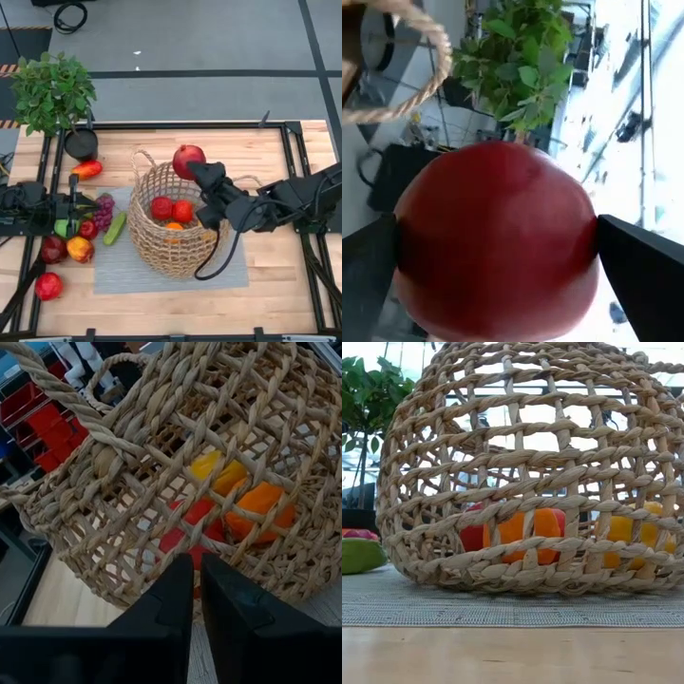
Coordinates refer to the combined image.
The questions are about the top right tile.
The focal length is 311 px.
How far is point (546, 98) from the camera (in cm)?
49.4
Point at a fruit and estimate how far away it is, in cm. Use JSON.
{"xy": [496, 237], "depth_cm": 8.7}
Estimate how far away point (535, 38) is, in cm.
46.1
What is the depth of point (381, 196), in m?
2.790
